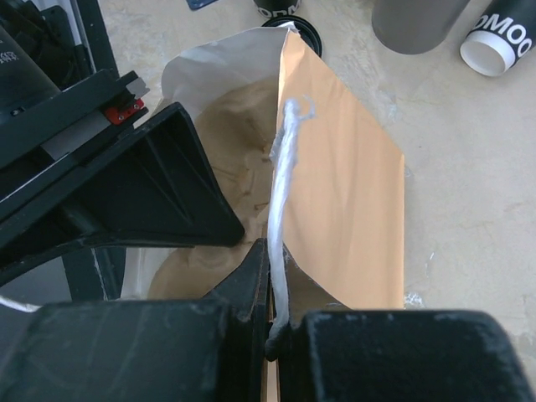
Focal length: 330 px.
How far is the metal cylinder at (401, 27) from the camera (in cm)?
40.2
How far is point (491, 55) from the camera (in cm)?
38.2
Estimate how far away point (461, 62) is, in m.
0.429
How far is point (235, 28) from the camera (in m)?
0.468
